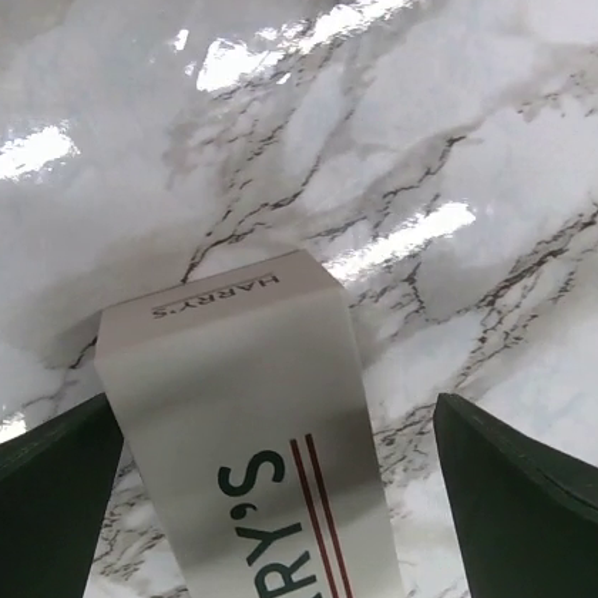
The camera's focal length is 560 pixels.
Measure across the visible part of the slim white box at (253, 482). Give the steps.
Real size ≈ 5.5 cm
Edge pixels: (155, 504), (375, 455)
Size in pixels = sqrt((375 - 155)^2 + (504 - 455)^2) = 225 px
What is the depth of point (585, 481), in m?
0.086
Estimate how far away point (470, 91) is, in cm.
15.0
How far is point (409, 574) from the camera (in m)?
0.209
